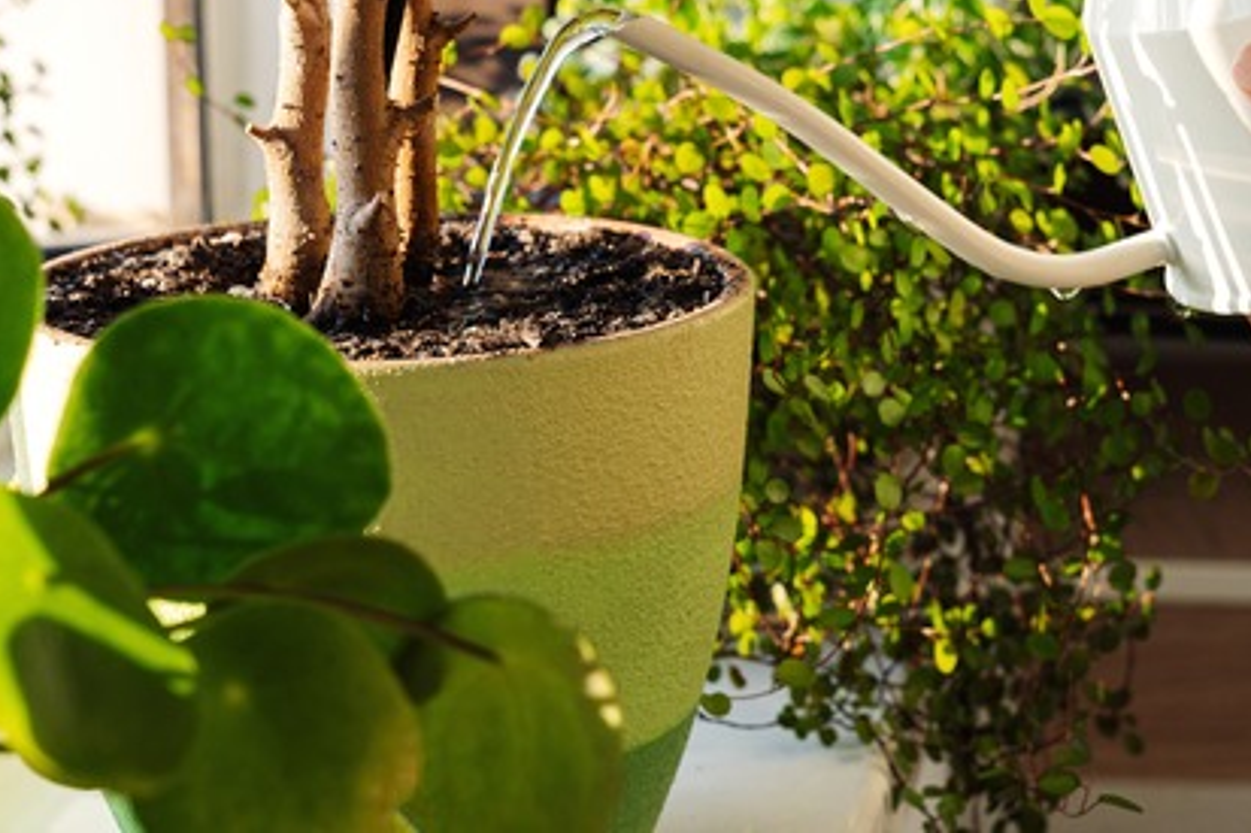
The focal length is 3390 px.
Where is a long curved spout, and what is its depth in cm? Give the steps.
Position in the image: (889, 174)
Opposite edges: (616, 28), (1107, 283)
Size in the image = sqrt((1107 - 616)^2 + (283 - 28)^2) = 553 px
Physical size: about 15.3 cm
Distance = focal length * physical size / size in the image = 3390 * 15.3 / 553 = 93.8 cm
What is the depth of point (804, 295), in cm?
112.2
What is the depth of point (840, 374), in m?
1.112
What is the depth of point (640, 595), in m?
0.900
